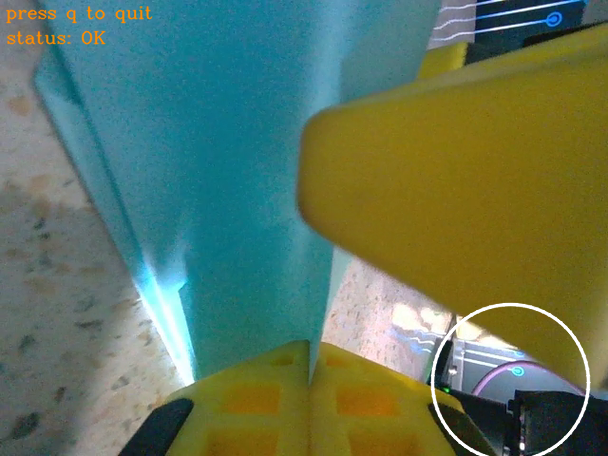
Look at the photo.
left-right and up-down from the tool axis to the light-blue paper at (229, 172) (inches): left 1 / up 2
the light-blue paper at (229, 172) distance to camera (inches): 3
